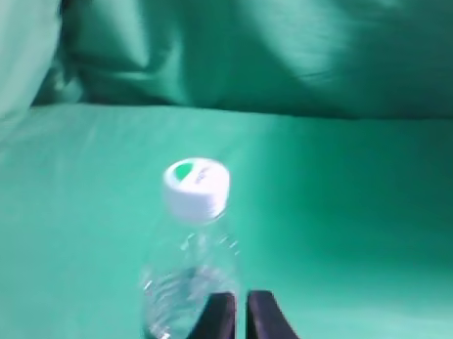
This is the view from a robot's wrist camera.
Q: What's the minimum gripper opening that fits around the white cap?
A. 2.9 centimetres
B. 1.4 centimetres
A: A.
